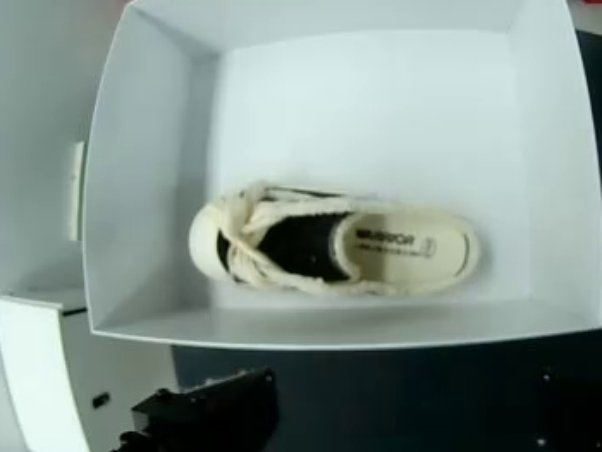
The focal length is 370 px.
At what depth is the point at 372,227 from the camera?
0.31 m

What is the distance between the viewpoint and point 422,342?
0.20 metres

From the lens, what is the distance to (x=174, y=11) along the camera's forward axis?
304 mm

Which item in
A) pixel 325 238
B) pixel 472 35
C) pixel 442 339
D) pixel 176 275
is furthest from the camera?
pixel 176 275

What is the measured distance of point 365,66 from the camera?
1.142 feet

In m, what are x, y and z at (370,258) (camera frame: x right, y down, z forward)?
(0.061, 0.029, 0.312)

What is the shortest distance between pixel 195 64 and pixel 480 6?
32.6cm

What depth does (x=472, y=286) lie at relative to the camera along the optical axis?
306 mm

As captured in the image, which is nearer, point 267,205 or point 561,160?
point 561,160

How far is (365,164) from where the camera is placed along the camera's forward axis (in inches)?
13.44

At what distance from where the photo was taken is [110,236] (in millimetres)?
299

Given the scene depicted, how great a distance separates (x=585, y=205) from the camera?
7.05 inches

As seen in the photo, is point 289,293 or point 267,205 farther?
point 289,293

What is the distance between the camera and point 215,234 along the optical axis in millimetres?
317

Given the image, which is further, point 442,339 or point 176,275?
point 176,275

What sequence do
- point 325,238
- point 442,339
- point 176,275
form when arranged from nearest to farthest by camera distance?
point 442,339
point 325,238
point 176,275

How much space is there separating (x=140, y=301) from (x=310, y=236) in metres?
0.18

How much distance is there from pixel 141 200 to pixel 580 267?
14.99 inches

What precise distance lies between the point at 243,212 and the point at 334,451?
0.26 m

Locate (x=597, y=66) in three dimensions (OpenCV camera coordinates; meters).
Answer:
(0.316, -0.196, 0.281)

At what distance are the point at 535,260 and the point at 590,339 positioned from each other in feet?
0.38

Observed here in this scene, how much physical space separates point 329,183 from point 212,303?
0.577ft

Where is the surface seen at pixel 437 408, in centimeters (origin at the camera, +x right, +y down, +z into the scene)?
(12.7, 18.3, 31.1)
